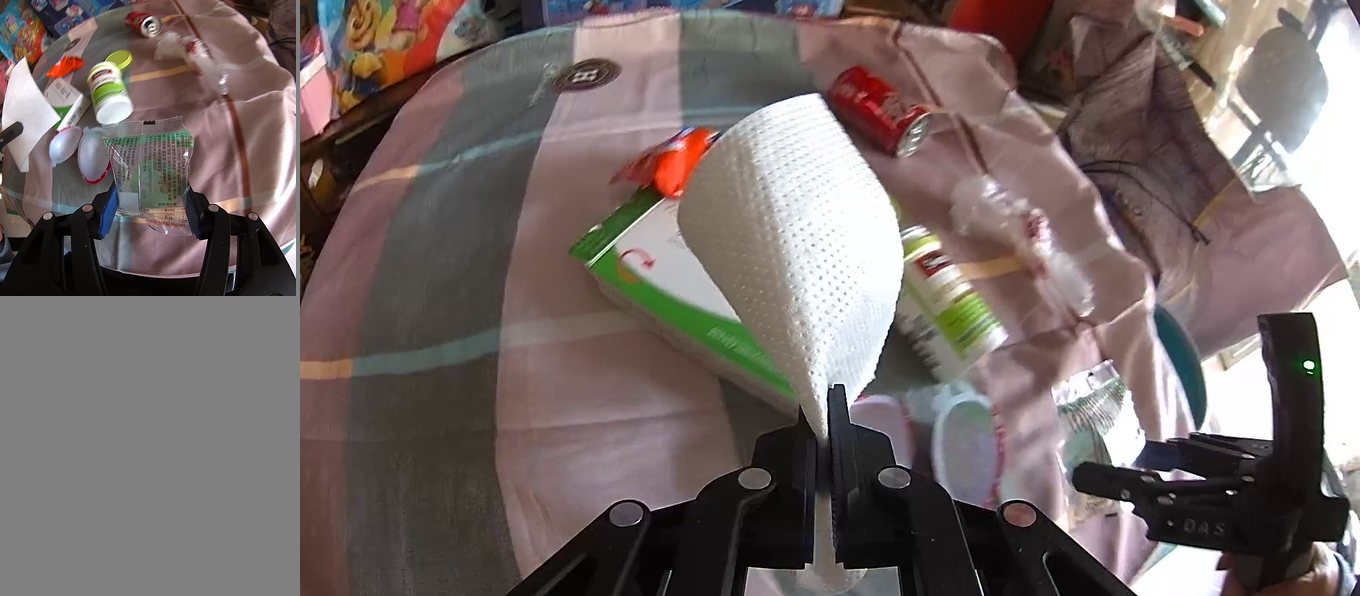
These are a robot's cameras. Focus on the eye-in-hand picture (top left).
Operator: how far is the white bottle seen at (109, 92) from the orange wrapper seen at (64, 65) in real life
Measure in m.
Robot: They're about 0.194 m apart.
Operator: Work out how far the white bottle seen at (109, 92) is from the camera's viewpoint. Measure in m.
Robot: 0.157 m, roughly.
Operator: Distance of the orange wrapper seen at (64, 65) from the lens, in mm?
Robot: I'd say 230 mm.
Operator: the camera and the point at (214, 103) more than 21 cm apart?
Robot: Nope.
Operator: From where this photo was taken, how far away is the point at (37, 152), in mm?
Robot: It's 237 mm away.
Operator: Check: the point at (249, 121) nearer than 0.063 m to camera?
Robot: Nope.
